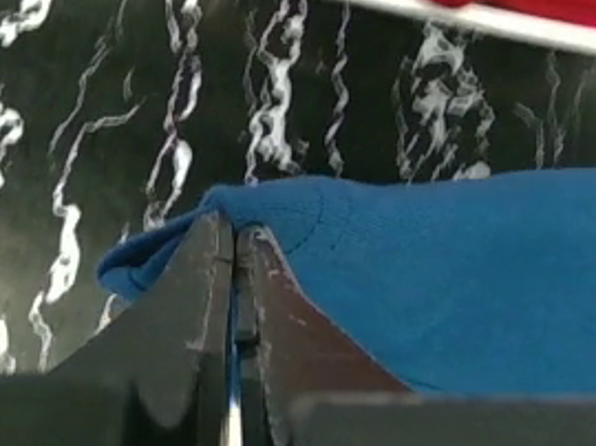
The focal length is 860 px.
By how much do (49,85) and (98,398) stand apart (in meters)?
0.48

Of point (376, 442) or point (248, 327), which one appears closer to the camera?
point (376, 442)

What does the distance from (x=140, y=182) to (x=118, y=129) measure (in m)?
0.03

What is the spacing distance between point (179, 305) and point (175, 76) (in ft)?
1.36

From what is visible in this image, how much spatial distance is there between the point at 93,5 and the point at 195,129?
94 millimetres

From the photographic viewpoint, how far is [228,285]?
0.11m

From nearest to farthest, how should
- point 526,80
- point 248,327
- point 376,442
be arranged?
point 376,442, point 248,327, point 526,80

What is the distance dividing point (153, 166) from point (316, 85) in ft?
0.36

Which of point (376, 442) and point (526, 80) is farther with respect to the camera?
point (526, 80)

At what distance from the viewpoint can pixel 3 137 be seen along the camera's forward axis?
1.577 feet

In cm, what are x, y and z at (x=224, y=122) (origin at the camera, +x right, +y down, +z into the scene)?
(-4.4, -6.0, 50.7)

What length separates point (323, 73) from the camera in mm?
520

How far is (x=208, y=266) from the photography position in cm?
11.8

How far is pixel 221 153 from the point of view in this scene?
19.95 inches

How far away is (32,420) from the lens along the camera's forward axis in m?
0.03

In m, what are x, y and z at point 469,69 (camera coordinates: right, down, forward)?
(0.107, -0.097, 0.540)

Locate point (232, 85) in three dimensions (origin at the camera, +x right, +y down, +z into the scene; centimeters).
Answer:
(-3.9, -8.3, 50.9)

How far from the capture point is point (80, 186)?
0.49 meters

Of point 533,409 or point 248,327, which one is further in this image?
point 248,327

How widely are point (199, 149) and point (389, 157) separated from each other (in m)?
0.12

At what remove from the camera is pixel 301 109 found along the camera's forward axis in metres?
0.52

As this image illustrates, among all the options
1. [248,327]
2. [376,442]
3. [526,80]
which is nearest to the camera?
[376,442]

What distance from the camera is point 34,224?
19.06 inches
